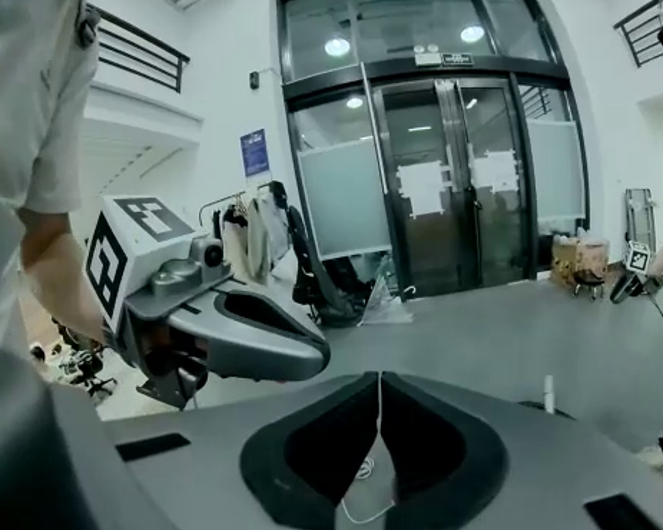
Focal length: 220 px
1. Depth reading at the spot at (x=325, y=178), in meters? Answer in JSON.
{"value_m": 2.37}
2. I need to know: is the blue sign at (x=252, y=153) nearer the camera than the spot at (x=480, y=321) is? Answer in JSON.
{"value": false}
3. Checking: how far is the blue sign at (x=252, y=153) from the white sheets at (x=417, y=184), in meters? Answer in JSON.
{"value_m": 1.78}
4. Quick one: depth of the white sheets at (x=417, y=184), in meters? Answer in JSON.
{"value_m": 2.09}
